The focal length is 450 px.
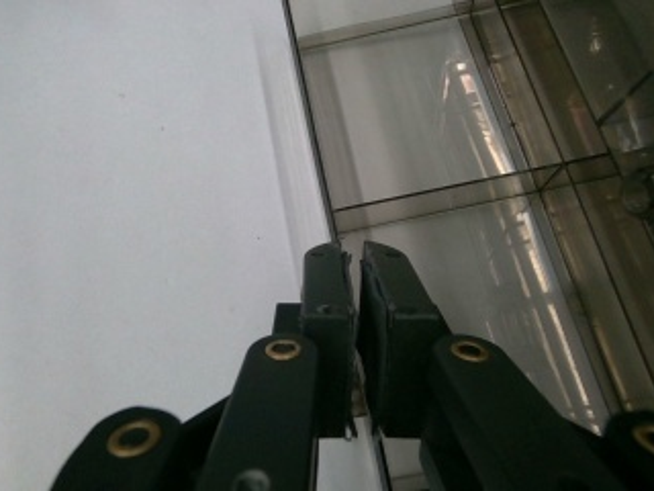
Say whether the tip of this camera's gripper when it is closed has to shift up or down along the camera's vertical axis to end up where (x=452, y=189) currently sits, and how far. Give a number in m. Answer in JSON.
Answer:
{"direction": "up", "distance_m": 0.025}

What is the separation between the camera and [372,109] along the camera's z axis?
15.6 cm

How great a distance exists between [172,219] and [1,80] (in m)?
0.096

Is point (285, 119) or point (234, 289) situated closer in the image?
point (234, 289)

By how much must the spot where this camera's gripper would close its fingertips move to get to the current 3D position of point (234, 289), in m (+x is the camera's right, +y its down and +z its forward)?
(-0.032, 0.007, 0.023)

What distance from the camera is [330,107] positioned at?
0.156 m

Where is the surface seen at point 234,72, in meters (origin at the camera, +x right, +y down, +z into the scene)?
(-0.035, -0.064, 0.163)

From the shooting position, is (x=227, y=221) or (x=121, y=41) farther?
(x=121, y=41)

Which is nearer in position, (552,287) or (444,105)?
(552,287)

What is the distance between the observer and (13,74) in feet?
0.543

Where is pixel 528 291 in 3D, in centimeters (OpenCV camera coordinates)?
(5.9, 1.4, 13.3)

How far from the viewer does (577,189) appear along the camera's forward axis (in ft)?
0.458

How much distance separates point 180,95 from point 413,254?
0.101 metres

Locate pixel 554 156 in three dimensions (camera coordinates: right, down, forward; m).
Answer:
(0.073, -0.028, 0.145)

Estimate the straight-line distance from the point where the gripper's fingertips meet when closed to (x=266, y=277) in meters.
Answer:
0.032

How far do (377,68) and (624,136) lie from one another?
87 mm

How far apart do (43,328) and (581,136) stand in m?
0.180

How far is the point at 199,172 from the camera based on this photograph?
0.489ft

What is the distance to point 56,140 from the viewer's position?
0.509ft

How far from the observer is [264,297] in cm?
13.4

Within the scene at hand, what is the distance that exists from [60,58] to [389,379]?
0.176 metres

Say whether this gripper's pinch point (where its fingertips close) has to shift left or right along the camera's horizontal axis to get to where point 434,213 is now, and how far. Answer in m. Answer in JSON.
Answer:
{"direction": "right", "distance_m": 0.030}

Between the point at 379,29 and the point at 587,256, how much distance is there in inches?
4.23

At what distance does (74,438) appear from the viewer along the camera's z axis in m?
0.122

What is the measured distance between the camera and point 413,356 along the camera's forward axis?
7.4 centimetres
